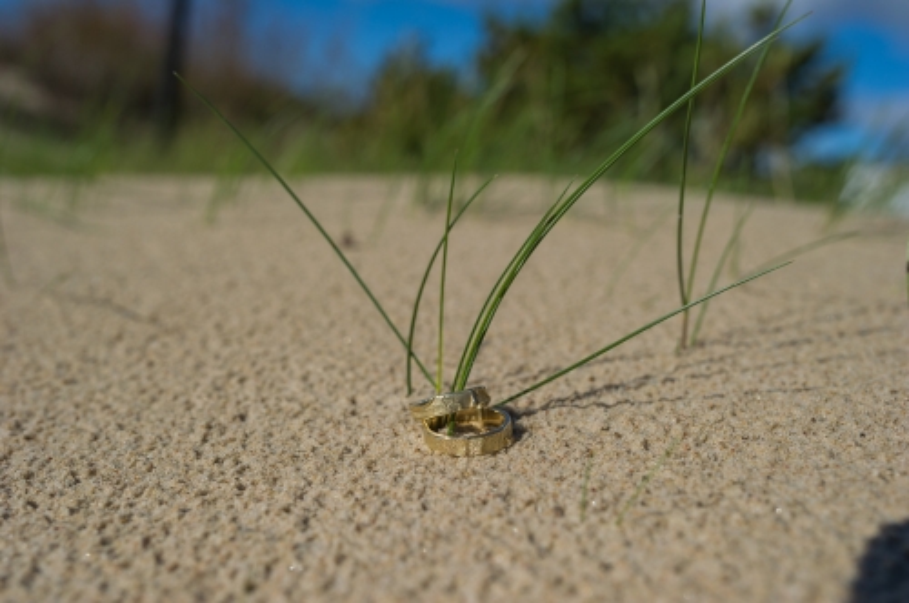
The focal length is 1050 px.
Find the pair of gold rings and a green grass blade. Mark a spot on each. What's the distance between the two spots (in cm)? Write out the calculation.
Pair of gold rings: at (462, 424), depth ≈ 26.7 cm
Green grass blade: at (568, 206), depth ≈ 26.2 cm
Difference in the image plane ≈ 6.1 cm
Depth difference = 26.7 − 26.2 = 0.5 cm
Distance = √(difference in the image plane² + depth difference²) = √(6.1² + 0.5²) = 6.1 cm
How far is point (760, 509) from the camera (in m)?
0.220
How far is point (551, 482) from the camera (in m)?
0.237
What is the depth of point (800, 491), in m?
0.226
